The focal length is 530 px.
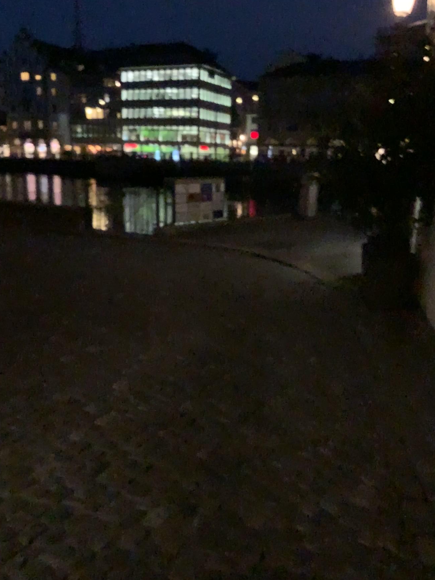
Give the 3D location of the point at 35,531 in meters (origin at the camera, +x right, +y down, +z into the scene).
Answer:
(-0.66, 0.88, 1.96)

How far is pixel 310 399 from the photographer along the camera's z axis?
315 cm

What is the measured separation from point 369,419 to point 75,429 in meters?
1.56

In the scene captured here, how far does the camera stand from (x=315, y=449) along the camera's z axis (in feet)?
8.47

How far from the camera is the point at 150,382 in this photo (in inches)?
131

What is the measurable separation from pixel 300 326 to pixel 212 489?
2443mm

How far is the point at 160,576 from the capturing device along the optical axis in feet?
5.82

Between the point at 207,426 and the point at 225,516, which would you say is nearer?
the point at 225,516

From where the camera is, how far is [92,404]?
299 cm

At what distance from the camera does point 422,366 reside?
141 inches

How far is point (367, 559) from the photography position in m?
1.87

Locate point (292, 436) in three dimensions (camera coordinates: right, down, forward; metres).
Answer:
(0.38, 0.74, 2.70)

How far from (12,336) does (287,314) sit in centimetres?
234

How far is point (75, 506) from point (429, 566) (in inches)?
51.8

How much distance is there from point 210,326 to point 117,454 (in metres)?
2.05

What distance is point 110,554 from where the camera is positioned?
6.11ft

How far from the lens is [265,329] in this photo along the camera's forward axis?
14.5 feet

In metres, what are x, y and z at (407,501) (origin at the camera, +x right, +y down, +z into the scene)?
(0.78, 0.87, 2.19)

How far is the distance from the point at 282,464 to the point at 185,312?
8.43 ft
